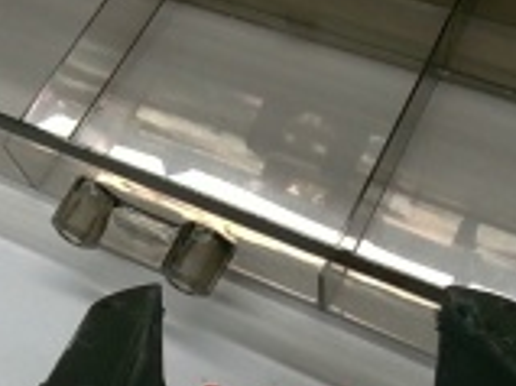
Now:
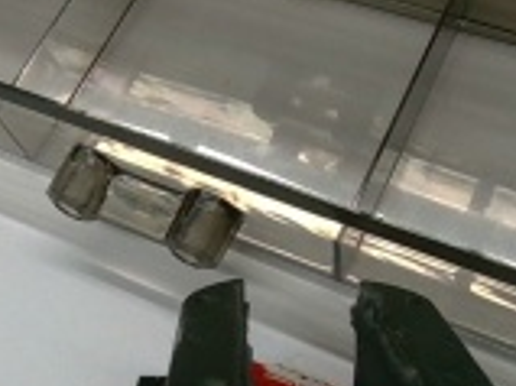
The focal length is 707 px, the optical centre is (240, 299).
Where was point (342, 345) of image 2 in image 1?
[324, 371]
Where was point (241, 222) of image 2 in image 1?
[233, 253]
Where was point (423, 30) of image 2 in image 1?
[407, 77]
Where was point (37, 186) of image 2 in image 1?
[42, 214]
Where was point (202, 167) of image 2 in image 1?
[198, 202]
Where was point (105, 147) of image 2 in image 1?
[107, 180]
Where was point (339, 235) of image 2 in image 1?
[323, 268]
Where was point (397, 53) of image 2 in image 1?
[382, 97]
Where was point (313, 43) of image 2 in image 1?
[304, 86]
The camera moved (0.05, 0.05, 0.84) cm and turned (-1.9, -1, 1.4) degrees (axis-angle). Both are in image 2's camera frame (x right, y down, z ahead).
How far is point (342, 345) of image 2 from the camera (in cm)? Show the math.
Match in image 1: (324, 371)
Lens distortion: small
Without the rotation = (324, 371) rotated by (1.9, 1, -1.4) degrees = (338, 345)
Disparity in x = 338 - 342 = -4 px, too small to triangulate
Estimated depth ~ 12.8 cm
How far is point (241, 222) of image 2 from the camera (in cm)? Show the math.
Match in image 1: (233, 253)
Lens distortion: small
Without the rotation = (233, 253) rotated by (1.9, 1, -1.4) degrees = (244, 229)
Disparity in y = 229 - 222 = 7 px, too small to triangulate
Estimated depth ~ 12.3 cm
